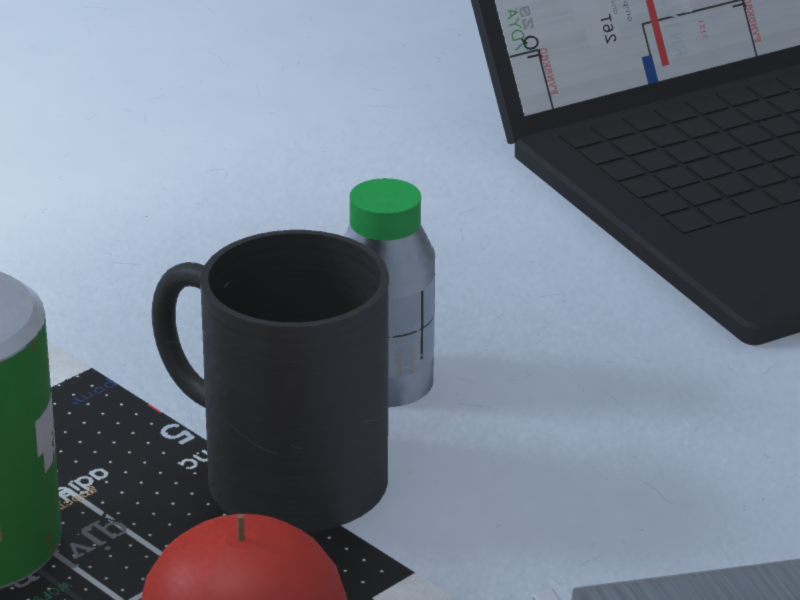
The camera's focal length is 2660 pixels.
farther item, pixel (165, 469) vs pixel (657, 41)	pixel (657, 41)
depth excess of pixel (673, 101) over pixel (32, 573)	328 mm
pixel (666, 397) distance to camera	1148 mm
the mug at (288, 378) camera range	1024 mm
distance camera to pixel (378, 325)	1035 mm
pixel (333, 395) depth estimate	1032 mm
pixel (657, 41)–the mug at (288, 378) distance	414 mm
